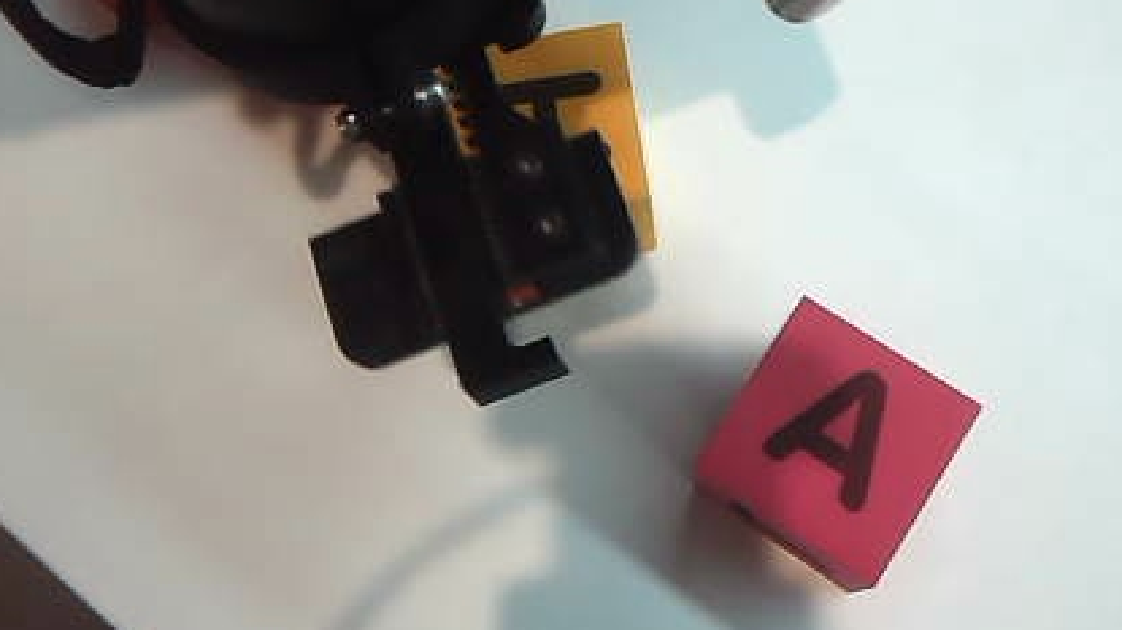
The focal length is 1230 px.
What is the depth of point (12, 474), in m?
0.349
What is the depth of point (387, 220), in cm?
23.4
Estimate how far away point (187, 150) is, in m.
0.375
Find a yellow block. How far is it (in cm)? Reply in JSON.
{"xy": [569, 63], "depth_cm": 32.1}
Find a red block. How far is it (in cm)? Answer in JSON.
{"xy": [839, 433], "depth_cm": 29.3}
